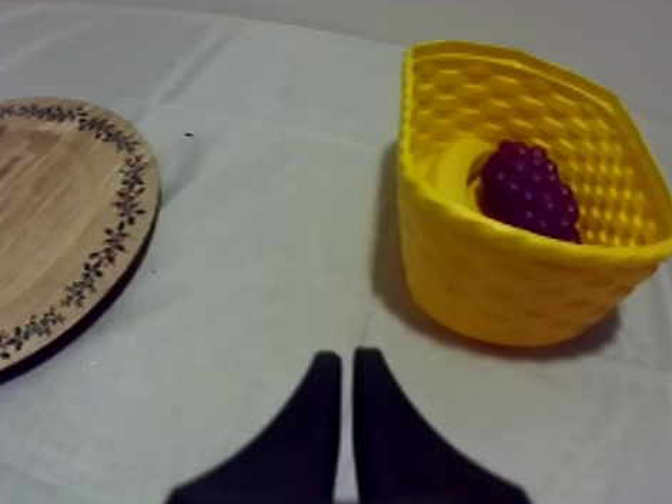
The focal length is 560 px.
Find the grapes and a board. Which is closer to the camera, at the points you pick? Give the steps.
Grapes: at (527, 187), depth ~ 39.2 cm
Board: at (16, 214), depth ~ 34.4 cm
Compare the depths: 34.4 < 39.2
Answer: board
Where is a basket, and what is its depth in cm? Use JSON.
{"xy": [504, 286], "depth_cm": 28.8}
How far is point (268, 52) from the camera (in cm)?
56.6
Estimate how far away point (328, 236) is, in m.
0.38
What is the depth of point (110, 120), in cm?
42.5
